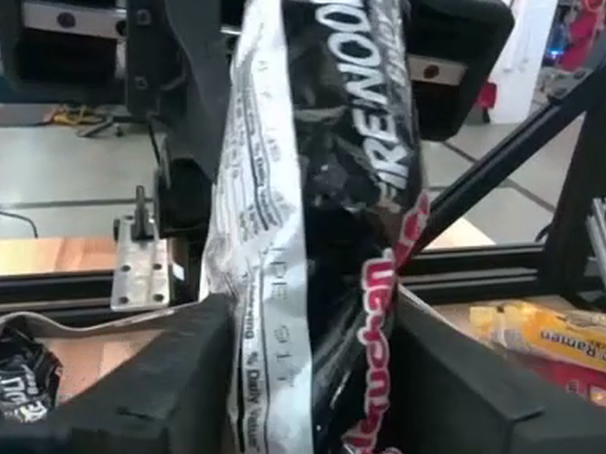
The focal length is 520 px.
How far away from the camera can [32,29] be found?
173 mm

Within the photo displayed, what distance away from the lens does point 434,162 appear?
345.7cm

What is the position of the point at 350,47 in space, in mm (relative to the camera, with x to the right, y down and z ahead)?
(9, -33, 96)

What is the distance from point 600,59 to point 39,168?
296.9 cm

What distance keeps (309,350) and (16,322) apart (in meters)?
0.23

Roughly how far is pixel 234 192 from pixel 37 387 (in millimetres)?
190

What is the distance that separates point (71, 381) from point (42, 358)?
15.0 centimetres

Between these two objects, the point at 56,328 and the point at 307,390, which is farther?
the point at 56,328

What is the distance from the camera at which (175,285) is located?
45.9 cm

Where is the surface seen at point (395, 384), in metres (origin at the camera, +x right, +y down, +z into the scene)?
(0.016, 0.027, 0.092)

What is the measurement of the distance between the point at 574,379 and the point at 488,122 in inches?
166.50

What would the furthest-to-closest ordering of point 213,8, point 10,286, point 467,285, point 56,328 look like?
1. point 467,285
2. point 10,286
3. point 56,328
4. point 213,8

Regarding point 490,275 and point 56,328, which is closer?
point 56,328

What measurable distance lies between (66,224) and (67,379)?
212.5 cm

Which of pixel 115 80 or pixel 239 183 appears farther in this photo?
pixel 115 80

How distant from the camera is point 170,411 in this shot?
0.196ft

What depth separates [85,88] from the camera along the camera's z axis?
0.19 metres

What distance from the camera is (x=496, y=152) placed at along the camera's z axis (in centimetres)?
46.6

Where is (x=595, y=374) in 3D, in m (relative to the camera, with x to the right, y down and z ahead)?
(0.207, 0.106, 0.387)

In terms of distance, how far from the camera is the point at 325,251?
0.09m

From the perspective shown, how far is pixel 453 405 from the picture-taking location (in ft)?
0.24

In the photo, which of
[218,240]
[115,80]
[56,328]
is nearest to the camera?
[218,240]

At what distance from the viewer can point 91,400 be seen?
61 mm
